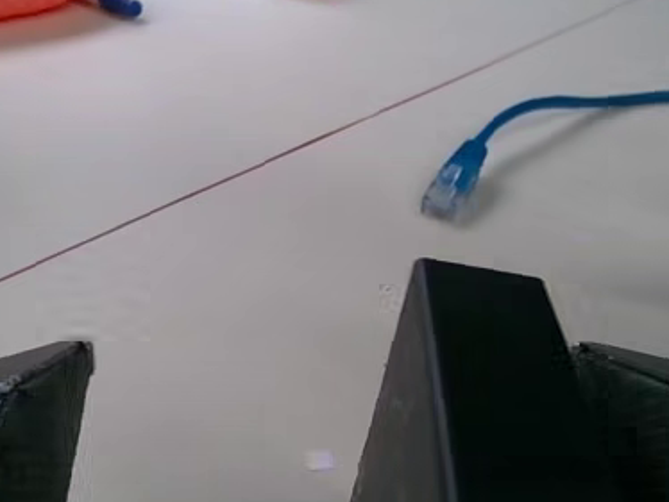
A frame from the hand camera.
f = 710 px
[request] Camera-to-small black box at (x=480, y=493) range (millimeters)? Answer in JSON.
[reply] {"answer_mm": 73}
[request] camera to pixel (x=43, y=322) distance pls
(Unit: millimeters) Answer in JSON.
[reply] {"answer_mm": 194}
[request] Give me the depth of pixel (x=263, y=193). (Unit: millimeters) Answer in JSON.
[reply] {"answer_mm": 270}
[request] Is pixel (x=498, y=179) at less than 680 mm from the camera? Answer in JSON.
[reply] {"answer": true}
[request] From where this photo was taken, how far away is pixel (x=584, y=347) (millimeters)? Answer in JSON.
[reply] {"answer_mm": 103}
